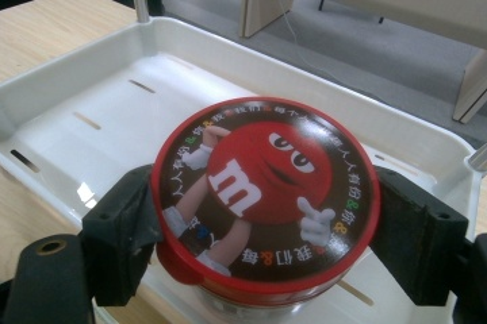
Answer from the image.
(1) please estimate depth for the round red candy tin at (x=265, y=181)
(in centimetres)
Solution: Close to 8.2 centimetres.
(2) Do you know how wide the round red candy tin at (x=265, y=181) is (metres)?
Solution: Around 0.062 metres across.
